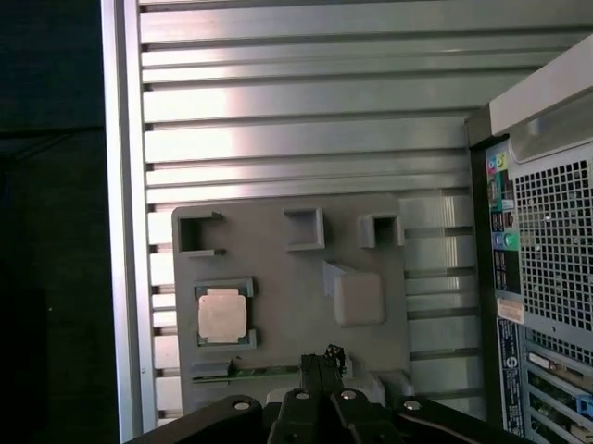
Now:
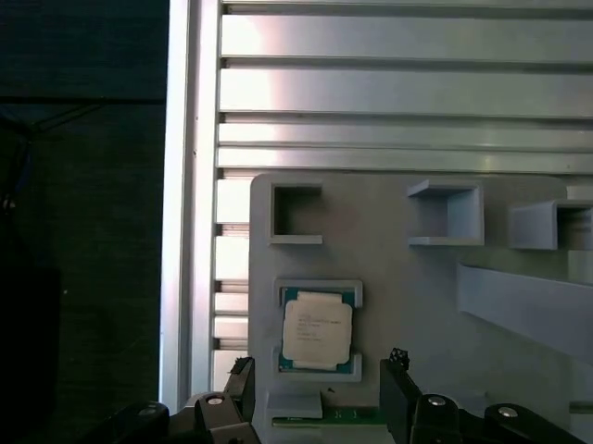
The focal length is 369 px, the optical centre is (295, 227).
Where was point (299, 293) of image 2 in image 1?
[208, 290]
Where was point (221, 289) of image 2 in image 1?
[158, 292]
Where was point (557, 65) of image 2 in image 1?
[388, 113]
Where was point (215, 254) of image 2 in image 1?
[150, 268]
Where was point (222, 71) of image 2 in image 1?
[146, 133]
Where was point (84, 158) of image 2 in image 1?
[60, 183]
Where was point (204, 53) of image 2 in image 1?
[132, 121]
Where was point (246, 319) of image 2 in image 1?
[175, 312]
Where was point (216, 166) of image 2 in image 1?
[147, 203]
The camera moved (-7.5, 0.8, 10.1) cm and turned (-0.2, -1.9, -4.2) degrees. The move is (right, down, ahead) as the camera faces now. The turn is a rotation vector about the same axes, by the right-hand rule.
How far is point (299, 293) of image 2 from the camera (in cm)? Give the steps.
In image 1: (208, 290)
Lens distortion: small
Without the rotation = (208, 290) rotated by (0.2, 1.9, 4.2) degrees = (217, 282)
Shift in x = 217 - 299 = -82 px
Pixels from centre = 217 - 295 = -78 px
Depth = (focal length × move right - pixels from centre × move ahead) / shift = (369 × (-7.5) - (-78) × 10.1) / (-82) = (-2767.5 - (-787.8)) / (-82) = -1979.7 / (-82) = 24.1 cm
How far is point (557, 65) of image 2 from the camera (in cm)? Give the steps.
In image 1: (388, 113)
Lens distortion: small
Without the rotation = (388, 113) rotated by (0.2, 1.9, 4.2) degrees = (409, 118)
Shift in x = 409 - 557 = -148 px
Pixels from centre = 409 - 295 = 114 px
Depth = (focal length × move right - pixels from centre × move ahead) / shift = (369 × (-7.5) - 114 × 10.1) / (-148) = (-2767.5 - 1151.4) / (-148) = -3918.9 / (-148) = 26.5 cm
